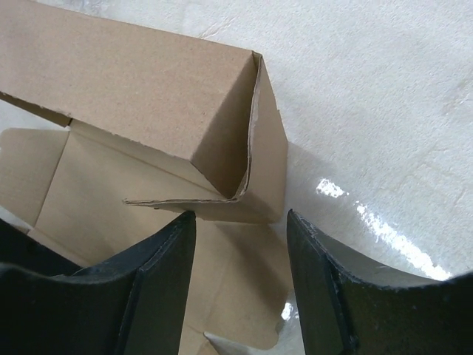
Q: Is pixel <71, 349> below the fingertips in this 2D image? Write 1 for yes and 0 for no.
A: 1
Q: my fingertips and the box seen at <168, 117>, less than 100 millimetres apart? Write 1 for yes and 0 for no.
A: 1
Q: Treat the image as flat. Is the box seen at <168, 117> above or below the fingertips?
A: above
